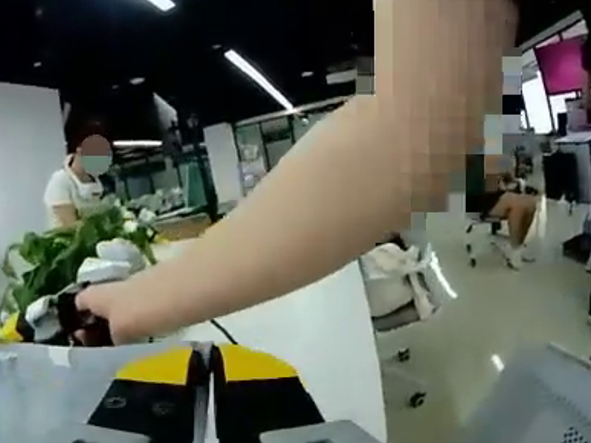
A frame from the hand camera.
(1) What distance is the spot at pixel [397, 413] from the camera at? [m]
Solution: 1.2 m
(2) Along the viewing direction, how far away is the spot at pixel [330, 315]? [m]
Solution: 0.6 m
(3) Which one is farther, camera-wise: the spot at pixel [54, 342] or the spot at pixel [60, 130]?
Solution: the spot at pixel [60, 130]
